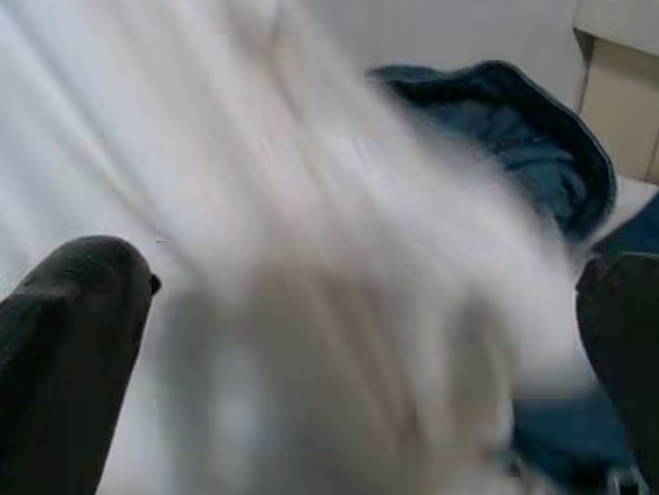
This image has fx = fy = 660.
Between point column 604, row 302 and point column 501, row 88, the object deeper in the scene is point column 501, row 88.
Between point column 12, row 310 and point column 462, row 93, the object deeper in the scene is point column 462, row 93.
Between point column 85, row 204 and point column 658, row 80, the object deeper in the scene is point column 658, row 80.
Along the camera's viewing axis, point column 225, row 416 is 16.4 centimeters out.
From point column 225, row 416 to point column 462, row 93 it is 23.9 centimeters.
